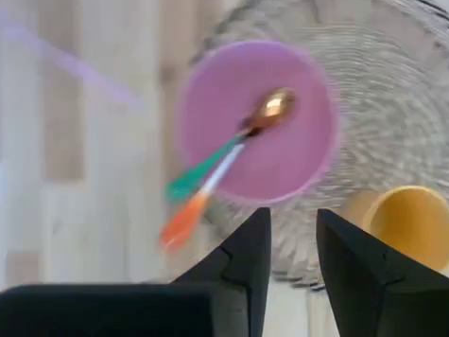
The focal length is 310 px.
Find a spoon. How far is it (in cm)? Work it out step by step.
Position in the image: (276, 108)
Opposite edges: (163, 245), (290, 89)
Apparent size = sqrt((290 - 163)^2 + (245 - 89)^2) = 201 px
Actual size ≈ 19.6 cm
Distance = focal length * actual size / apparent size = 310 * 19.6 / 201 = 30.2 cm
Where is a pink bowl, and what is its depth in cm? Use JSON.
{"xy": [250, 67], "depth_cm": 30.3}
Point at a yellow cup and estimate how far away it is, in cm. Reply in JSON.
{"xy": [406, 215], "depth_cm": 29.0}
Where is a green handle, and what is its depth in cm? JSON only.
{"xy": [181, 188], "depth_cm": 27.1}
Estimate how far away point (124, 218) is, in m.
0.344
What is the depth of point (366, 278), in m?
0.065
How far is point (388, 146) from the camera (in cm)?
35.8
